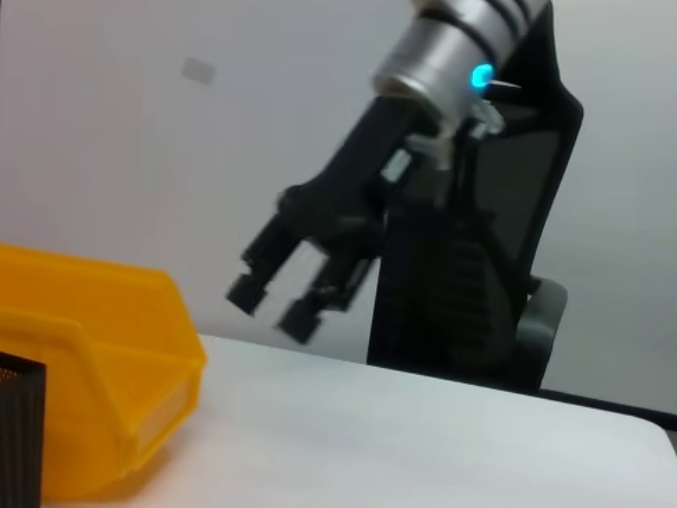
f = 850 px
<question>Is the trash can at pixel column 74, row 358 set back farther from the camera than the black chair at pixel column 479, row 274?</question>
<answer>no</answer>
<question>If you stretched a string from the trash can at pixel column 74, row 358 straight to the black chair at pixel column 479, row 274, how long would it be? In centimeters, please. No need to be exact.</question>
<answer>~128 centimeters</answer>
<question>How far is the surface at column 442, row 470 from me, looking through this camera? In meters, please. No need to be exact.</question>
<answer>~0.63 meters</answer>
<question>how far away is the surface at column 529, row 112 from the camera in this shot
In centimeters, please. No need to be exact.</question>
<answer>~169 centimeters</answer>
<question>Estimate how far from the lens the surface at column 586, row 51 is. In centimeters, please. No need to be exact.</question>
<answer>~239 centimeters</answer>
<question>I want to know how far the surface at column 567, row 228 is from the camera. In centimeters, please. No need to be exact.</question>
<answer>~252 centimeters</answer>
